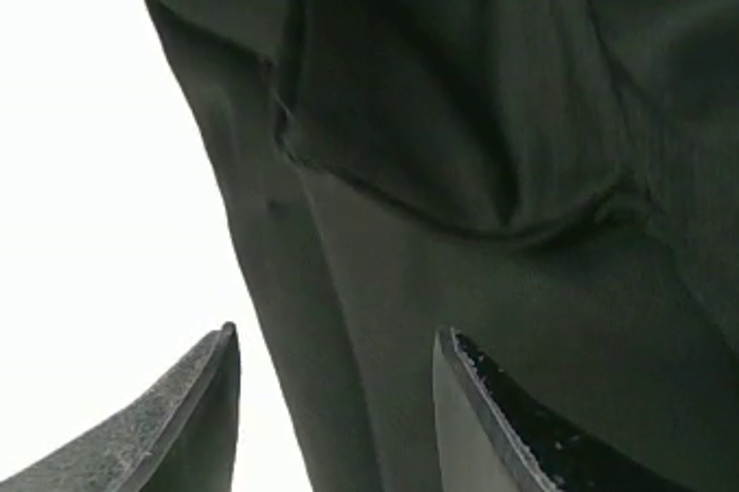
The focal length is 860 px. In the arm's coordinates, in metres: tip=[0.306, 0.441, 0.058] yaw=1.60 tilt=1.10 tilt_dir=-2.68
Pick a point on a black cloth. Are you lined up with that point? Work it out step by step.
Black cloth: pixel (604, 40)
Where the gripper would land if lowered vertically: (443, 344)
Offset right in the picture ≈ 0.038 m
Offset up in the picture ≈ 0.055 m
Picture right, in the arm's axes = (cos(yaw), sin(yaw)) = (cos(1.60), sin(1.60)) = (-0.029, 1.000)
Picture up, in the arm's axes = (-sin(yaw), cos(yaw)) = (-1.000, -0.029)
Move = offset right × picture right + offset up × picture up = 0.038 × (-0.029, 1.000) + 0.055 × (-1.000, -0.029) = (-0.056, 0.036) m
Goal = tip + move = (0.306, 0.441) + (-0.056, 0.036) = (0.250, 0.477) m
Distance to move = √((-0.056)² + 0.036²) = 0.067 m
Lined up (within 0.02 m)? 0.067 ≥ 0.02, so no
